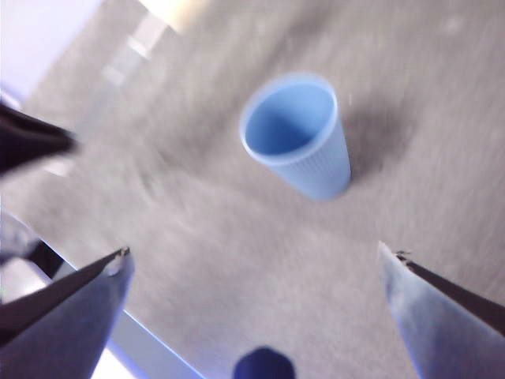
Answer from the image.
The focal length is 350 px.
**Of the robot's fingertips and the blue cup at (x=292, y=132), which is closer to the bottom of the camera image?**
the robot's fingertips

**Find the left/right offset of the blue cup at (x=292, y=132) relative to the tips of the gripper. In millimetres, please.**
right: 33 mm

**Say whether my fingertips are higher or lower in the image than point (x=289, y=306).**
higher

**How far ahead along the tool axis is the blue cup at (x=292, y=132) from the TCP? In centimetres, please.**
roughly 22.5 cm

